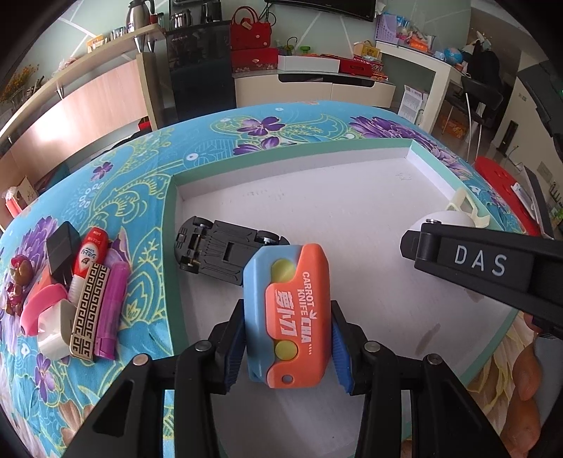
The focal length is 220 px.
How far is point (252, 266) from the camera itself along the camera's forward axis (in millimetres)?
101

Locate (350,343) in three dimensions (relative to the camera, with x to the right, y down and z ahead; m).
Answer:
(0.026, 0.039, 0.080)

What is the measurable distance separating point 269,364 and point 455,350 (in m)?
0.134

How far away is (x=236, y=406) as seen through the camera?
95mm

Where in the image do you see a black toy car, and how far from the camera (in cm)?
(225, 254), 12.2 cm

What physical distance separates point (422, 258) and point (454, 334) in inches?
4.11

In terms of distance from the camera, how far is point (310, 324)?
0.094 meters

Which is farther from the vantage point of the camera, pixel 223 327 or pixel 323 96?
pixel 323 96

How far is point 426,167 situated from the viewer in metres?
0.220

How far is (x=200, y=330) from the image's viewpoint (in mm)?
119

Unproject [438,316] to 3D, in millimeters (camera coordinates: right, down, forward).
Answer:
(112, 50, 124)

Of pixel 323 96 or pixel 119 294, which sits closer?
pixel 119 294

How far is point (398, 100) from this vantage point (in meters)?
1.453

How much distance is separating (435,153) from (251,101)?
3.698 feet

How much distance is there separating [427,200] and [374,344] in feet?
0.632

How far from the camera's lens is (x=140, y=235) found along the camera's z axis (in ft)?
0.540

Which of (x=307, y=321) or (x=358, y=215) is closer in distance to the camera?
(x=307, y=321)

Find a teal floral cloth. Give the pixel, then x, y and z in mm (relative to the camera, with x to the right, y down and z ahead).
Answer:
(116,176), at (-221, -94, 207)

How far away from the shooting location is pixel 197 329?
11.9 centimetres
